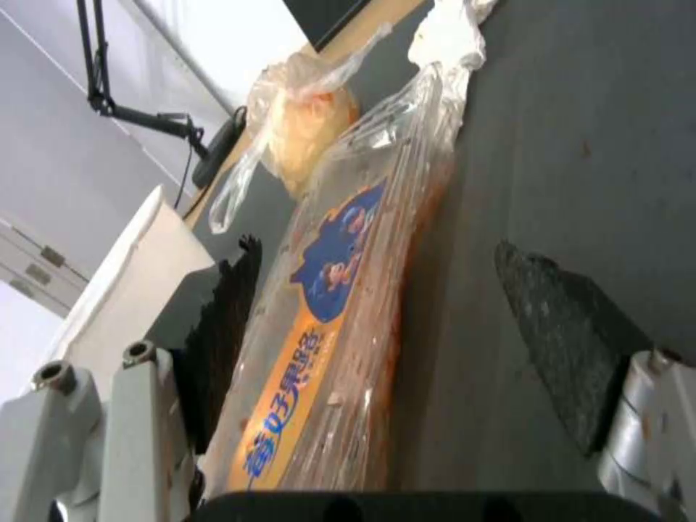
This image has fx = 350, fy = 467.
### I need to know which of point (x=296, y=412) and the tray seen at (x=149, y=279) is farther from the camera.
tray seen at (x=149, y=279)

### which is nearer, point (x=126, y=333) or point (x=85, y=449)
point (x=85, y=449)

### For this photo, is point (x=670, y=290) or point (x=455, y=301) closer to the camera?
point (x=670, y=290)

### How much distance lies between point (x=152, y=293) and point (x=126, y=333), point to point (mm)? Number only.
30

### Which is nearest the camera out of point (x=498, y=225) and point (x=152, y=293)?
point (x=498, y=225)

